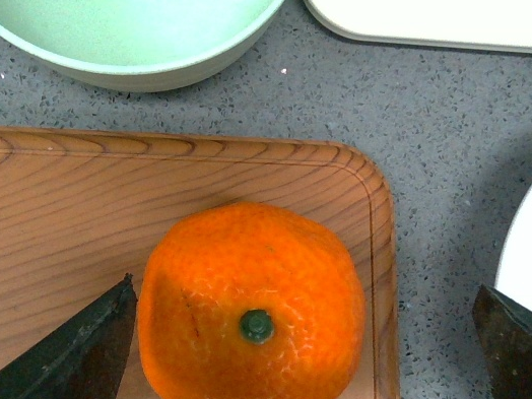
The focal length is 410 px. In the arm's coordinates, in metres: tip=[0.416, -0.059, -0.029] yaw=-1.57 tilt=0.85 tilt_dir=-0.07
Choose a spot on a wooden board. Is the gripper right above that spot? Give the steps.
Wooden board: pixel (40, 206)
Where the gripper would land: (301, 299)
Error right in the image ≈ -0.099 m
Error up in the image ≈ 0.044 m
Image right, in the arm's axes = (cos(yaw), sin(yaw)) = (cos(-1.57), sin(-1.57)) = (0.001, -1.000)
Image up, in the arm's axes = (-sin(yaw), cos(yaw)) = (1.000, 0.001)
Move = error right × image right + error up × image up = -0.099 × (0.001, -1.000) + 0.044 × (1.000, 0.001) = (0.044, 0.099) m
New position = tip + move = (0.416, -0.059) + (0.044, 0.099) = (0.460, 0.040) m
Distance to move = √(0.044² + 0.099²) = 0.108 m
Lined up (within 0.02 m)? 0.108 ≥ 0.02, so no
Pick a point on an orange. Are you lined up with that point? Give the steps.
Orange: pixel (253, 319)
Where the gripper would land: (301, 299)
Error right in the image ≈ -0.012 m
Error up in the image ≈ -0.006 m
Image right, in the arm's axes = (cos(yaw), sin(yaw)) = (cos(-1.57), sin(-1.57)) = (0.001, -1.000)
Image up, in the arm's axes = (-sin(yaw), cos(yaw)) = (1.000, 0.001)
Move = error right × image right + error up × image up = -0.012 × (0.001, -1.000) + (-0.006) × (1.000, 0.001) = (-0.006, 0.012) m
New position = tip + move = (0.416, -0.059) + (-0.006, 0.012) = (0.410, -0.047) m
Distance to move = √((-0.006)² + 0.012²) = 0.013 m
Lined up (within 0.02 m)? 0.013 < 0.02, so yes
